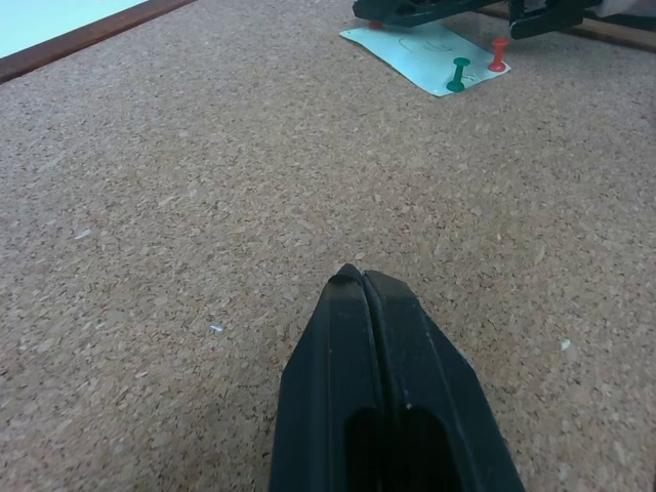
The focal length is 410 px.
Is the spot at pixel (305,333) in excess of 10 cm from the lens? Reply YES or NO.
NO.

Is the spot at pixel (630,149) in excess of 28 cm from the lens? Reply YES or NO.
NO.

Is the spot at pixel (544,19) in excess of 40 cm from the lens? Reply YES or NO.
NO.

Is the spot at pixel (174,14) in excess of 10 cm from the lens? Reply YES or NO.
YES.

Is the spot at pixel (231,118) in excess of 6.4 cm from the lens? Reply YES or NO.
YES.

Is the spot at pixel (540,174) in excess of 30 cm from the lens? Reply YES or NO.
NO.

